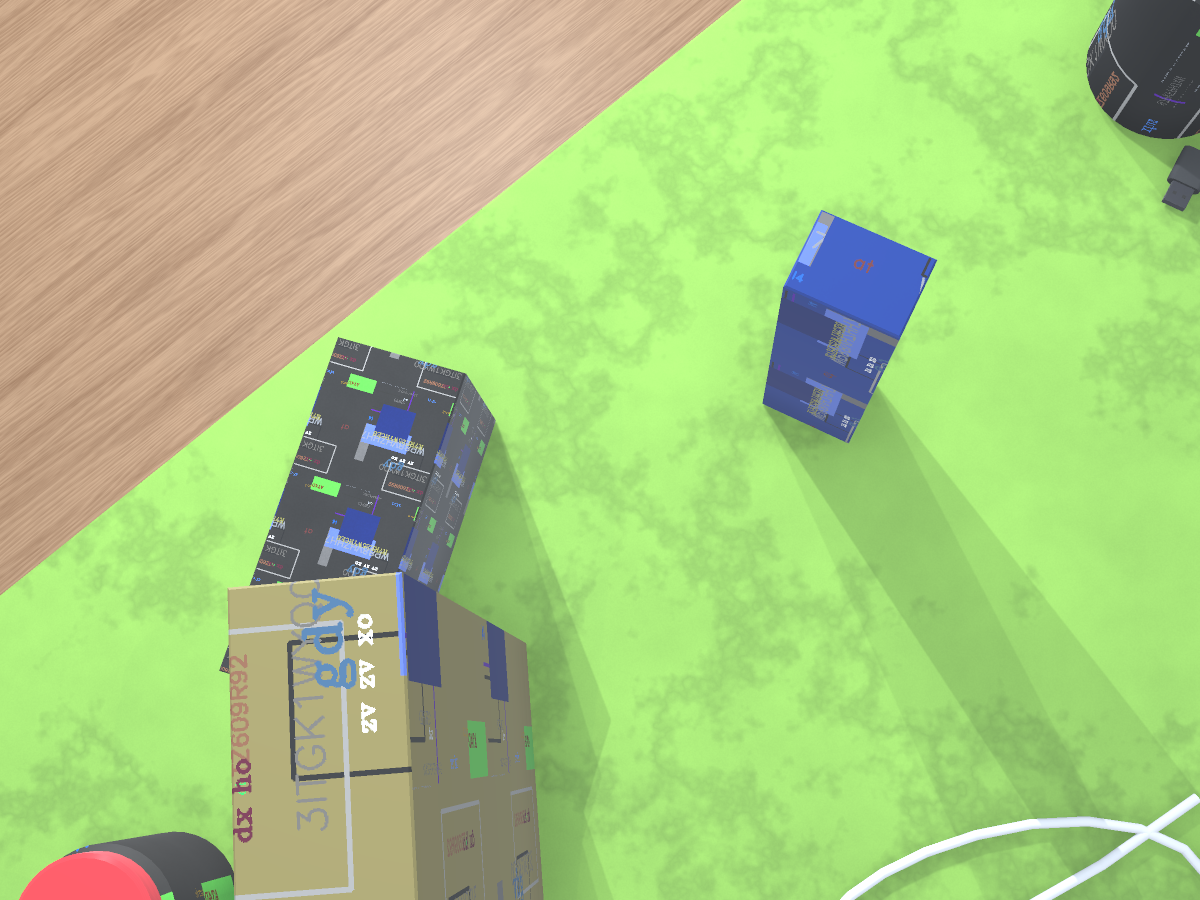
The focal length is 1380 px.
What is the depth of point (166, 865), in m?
0.616
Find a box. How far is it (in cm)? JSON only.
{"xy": [841, 323], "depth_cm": 54.4}
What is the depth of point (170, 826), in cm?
69.8
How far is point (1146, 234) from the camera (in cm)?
72.6
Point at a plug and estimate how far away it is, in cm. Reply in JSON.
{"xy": [1183, 179], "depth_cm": 72.3}
